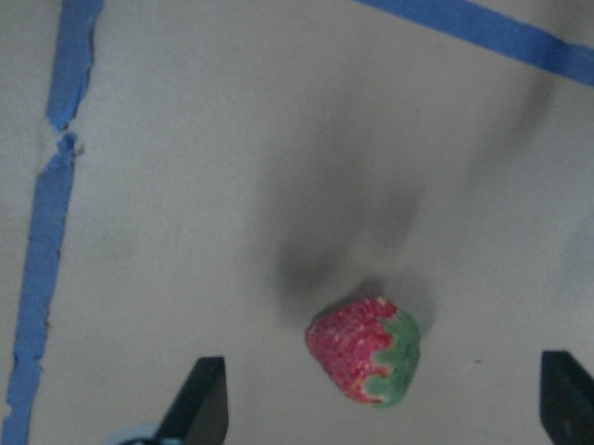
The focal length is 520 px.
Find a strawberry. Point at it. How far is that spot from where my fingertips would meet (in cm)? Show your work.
Where the fingertips would meet: pixel (380, 365), depth ≈ 16.0 cm
Strawberry: pixel (363, 344), depth ≈ 15.1 cm
Ahead = object depth - fingertip depth = 15.1 - 16.0 = -0.9 cm
Right of the fingertips ≈ -0.6 cm
Down from the fingertips ≈ -1.0 cm
Distance = √(ahead² + right² + down²) = √((-0.9)² + (-0.6)² + (-1.0)²) = 1.5 cm
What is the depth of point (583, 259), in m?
0.17
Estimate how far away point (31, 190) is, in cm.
15.0
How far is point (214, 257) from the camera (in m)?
0.16
